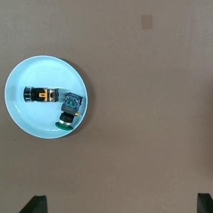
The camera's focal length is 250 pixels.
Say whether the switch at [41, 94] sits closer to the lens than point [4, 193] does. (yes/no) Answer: yes
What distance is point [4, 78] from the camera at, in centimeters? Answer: 60.1 cm
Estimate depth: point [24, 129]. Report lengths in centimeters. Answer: 59.8 cm
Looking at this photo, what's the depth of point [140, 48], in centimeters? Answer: 53.5 cm
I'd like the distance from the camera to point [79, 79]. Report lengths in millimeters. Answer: 564 mm
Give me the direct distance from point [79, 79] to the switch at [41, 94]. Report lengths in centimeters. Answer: 8.6 cm
